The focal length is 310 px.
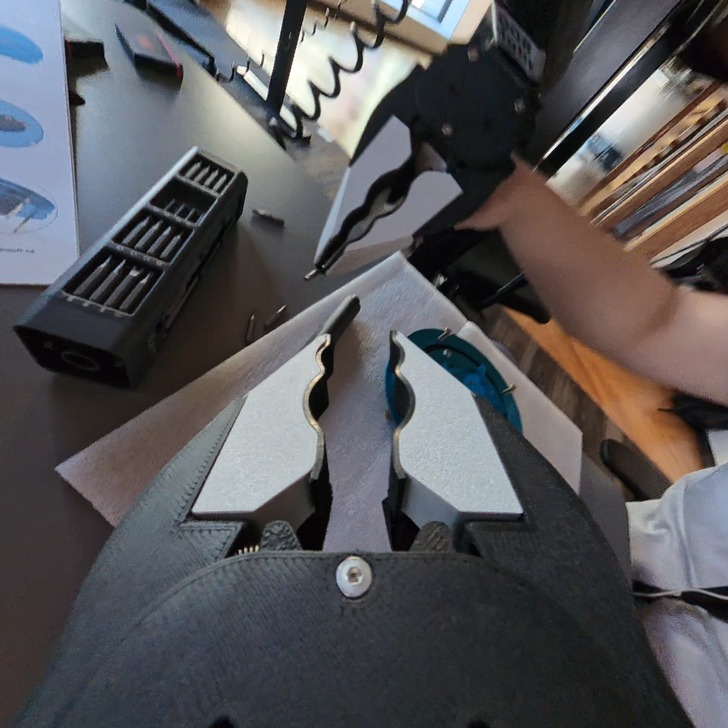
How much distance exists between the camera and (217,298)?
0.674ft

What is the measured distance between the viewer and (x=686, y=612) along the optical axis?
24.5cm

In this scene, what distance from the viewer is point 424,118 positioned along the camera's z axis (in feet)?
0.608

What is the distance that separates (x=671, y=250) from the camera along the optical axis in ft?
9.369

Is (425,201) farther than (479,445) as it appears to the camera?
Yes

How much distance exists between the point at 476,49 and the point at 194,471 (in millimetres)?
257

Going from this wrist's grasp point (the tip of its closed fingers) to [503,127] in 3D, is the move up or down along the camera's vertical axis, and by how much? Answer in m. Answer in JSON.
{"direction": "up", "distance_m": 0.125}

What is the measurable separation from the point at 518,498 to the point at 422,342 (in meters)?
0.178

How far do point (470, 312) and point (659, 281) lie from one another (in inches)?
57.85

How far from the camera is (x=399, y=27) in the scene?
4.340 metres

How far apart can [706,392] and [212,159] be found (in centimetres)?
46.8

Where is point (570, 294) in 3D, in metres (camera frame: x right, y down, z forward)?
(0.197, -0.066, 0.291)

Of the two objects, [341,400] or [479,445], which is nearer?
[479,445]

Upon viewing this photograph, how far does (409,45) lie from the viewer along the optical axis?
4686 mm

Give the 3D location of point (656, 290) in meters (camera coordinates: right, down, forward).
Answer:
(0.264, -0.066, 0.275)

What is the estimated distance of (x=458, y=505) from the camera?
64 millimetres

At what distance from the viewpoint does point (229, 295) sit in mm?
211

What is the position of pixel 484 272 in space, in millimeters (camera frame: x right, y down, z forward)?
(395, -301, 1000)

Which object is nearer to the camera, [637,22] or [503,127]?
[503,127]

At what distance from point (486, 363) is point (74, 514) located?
27.0 centimetres

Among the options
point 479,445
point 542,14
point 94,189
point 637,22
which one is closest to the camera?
point 479,445

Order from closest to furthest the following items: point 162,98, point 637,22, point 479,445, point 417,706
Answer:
point 417,706 → point 479,445 → point 162,98 → point 637,22

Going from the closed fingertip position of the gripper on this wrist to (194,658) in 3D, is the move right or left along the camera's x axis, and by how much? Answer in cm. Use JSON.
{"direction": "left", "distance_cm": 2.3}

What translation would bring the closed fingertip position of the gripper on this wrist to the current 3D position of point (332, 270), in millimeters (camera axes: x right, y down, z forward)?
(-21, -50, 59)

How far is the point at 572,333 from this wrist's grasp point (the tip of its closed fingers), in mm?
281

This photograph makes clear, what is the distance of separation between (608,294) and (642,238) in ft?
11.321

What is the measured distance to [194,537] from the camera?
0.060 meters
